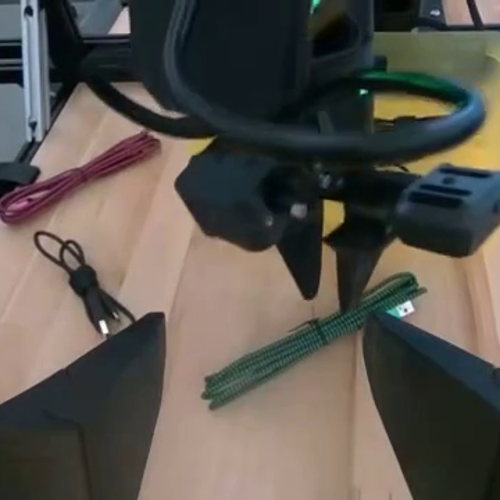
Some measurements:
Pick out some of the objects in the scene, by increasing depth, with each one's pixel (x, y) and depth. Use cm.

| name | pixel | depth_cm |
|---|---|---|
| green braided cable | [253, 370] | 28.9 |
| black usb cable | [102, 309] | 34.2 |

